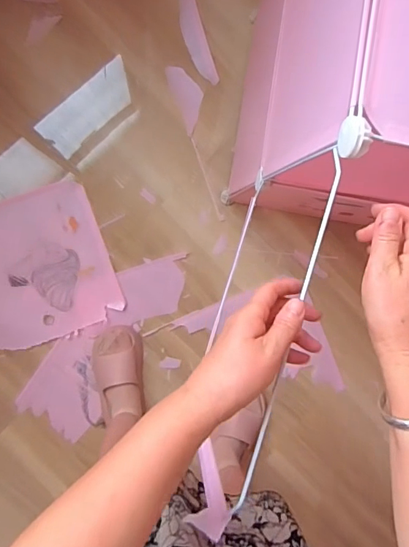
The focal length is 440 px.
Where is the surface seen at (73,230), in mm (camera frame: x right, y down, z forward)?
(-312, -107, 1049)

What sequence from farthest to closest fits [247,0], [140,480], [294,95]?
[247,0]
[294,95]
[140,480]

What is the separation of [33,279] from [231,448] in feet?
1.963

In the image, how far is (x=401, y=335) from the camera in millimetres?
309

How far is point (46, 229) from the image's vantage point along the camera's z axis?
104.5 centimetres

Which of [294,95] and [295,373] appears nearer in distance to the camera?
[294,95]

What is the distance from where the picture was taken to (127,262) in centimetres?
105.9

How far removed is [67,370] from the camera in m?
1.077

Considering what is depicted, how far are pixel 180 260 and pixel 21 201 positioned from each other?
1.338ft

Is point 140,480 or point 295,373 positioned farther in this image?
point 295,373

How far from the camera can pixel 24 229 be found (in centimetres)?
104.4

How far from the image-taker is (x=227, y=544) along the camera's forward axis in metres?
0.600

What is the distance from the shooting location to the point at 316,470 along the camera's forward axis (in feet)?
3.731

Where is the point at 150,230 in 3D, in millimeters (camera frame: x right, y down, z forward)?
(-130, -107, 1060)

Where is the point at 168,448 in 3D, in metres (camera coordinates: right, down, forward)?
(-0.024, 0.117, 0.315)

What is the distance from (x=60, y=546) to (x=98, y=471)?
44 mm

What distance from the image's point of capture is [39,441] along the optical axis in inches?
42.57

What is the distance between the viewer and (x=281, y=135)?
683 millimetres

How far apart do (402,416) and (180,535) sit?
1.095 feet

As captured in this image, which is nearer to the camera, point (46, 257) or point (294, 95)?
point (294, 95)

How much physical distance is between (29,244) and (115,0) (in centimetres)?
63.2

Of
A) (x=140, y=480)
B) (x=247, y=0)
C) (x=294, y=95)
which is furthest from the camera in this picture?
(x=247, y=0)

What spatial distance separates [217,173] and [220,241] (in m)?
0.174
